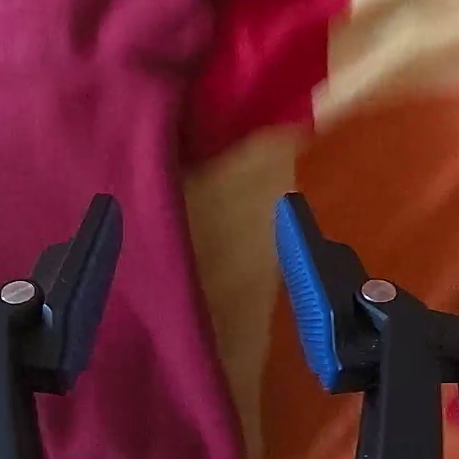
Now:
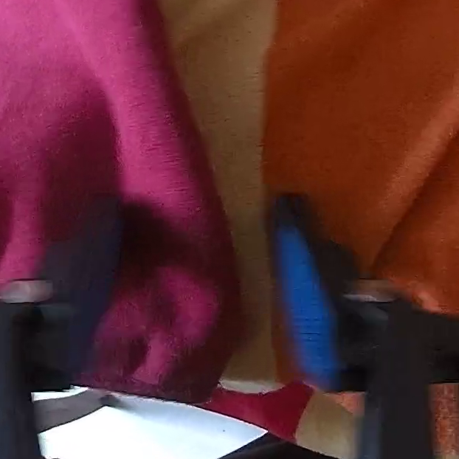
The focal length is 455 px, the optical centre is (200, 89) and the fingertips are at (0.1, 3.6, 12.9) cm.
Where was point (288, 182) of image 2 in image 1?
[282, 387]
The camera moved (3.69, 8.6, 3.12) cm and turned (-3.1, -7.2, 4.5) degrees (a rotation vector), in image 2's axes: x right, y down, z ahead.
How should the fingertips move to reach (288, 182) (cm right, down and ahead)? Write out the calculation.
Same point in image 1: (282, 387)
Lens distortion: too large to triangulate
Depth by eye ≈ 12.1 cm
Right of the camera = (x − centre x) × depth / focal length = (288 − 200) × 12.1 / 455 = 2.3 cm
Down from the camera = (y − centre y) × depth / focal length = (182 − 89) × 12.1 / 455 = 2.5 cm
Offset = (right, down, depth) − fingertips = (2.3, 2.5, 12.1) − (0.1, 3.6, 12.9) = (2.2, -1.1, -0.8) cm
Between the fingers? maybe
